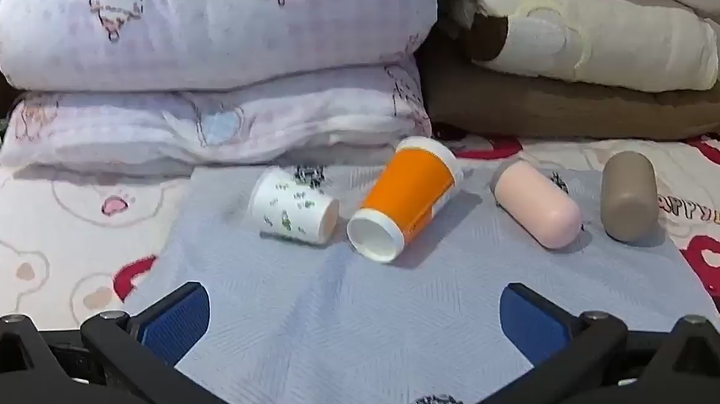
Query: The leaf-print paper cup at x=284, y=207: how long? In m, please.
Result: 0.10 m.
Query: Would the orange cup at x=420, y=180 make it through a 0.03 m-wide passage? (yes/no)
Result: No.
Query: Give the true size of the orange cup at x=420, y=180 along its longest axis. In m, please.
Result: 0.15 m.
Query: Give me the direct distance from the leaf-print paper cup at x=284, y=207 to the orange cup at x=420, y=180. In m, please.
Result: 0.15 m.
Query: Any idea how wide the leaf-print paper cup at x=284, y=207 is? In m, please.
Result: 0.06 m.
